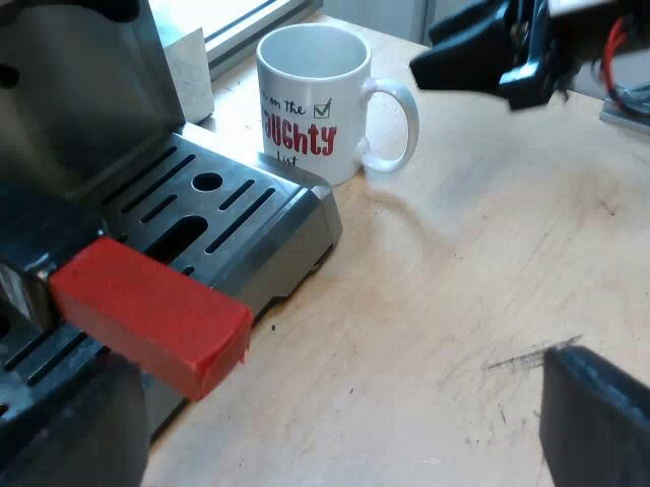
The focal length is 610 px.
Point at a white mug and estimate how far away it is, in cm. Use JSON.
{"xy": [311, 101], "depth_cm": 41.7}
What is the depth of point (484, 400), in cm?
35.2
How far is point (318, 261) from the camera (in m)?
0.409
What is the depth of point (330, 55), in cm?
47.3
